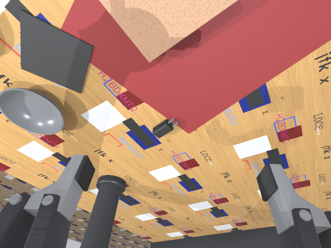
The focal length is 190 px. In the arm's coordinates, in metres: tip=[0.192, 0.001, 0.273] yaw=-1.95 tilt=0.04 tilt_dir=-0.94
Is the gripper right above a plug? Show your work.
Plug: at (163, 127)
Spot straight below the gripper: (177, 37)
Error right in the picture ≈ -0.022 m
Error up in the picture ≈ -0.182 m
Picture right, in the arm's axes = (cos(yaw), sin(yaw)) = (cos(-1.95), sin(-1.95)) = (-0.370, -0.929)
Picture up, in the arm's axes = (-sin(yaw), cos(yaw)) = (0.929, -0.370)
Move = error right × picture right + error up × picture up = -0.022 × (-0.370, -0.929) + (-0.182) × (0.929, -0.370) = (-0.161, 0.088) m
New position = tip + move = (0.192, 0.001) + (-0.161, 0.088) = (0.031, 0.089) m
Distance to move = √((-0.161)² + 0.088²) = 0.183 m
Lined up (within 0.02 m)? 0.183 ≥ 0.02, so no
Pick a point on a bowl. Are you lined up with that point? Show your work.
Bowl: at (30, 110)
Spot straight below the gripper: (177, 37)
Error right in the picture ≈ -0.301 m
Error up in the picture ≈ -0.159 m
Picture right, in the arm's axes = (cos(yaw), sin(yaw)) = (cos(-1.95), sin(-1.95)) = (-0.370, -0.929)
Picture up, in the arm's axes = (-sin(yaw), cos(yaw)) = (0.929, -0.370)
Move = error right × picture right + error up × picture up = -0.301 × (-0.370, -0.929) + (-0.159) × (0.929, -0.370) = (-0.036, 0.338) m
New position = tip + move = (0.192, 0.001) + (-0.036, 0.338) = (0.156, 0.339) m
Distance to move = √((-0.036)² + 0.338²) = 0.340 m
Lined up (within 0.02 m)? 0.340 ≥ 0.02, so no
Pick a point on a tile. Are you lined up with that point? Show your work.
Tile: at (53, 53)
Spot straight below the gripper: (177, 37)
Error right in the picture ≈ -0.200 m
Error up in the picture ≈ -0.037 m
Picture right, in the arm's axes = (cos(yaw), sin(yaw)) = (cos(-1.95), sin(-1.95)) = (-0.370, -0.929)
Picture up, in the arm's axes = (-sin(yaw), cos(yaw)) = (0.929, -0.370)
Move = error right × picture right + error up × picture up = -0.200 × (-0.370, -0.929) + (-0.037) × (0.929, -0.370) = (0.040, 0.199) m
New position = tip + move = (0.192, 0.001) + (0.040, 0.199) = (0.232, 0.200) m
Distance to move = √(0.040² + 0.199²) = 0.203 m
Lined up (within 0.02 m)? 0.203 ≥ 0.02, so no
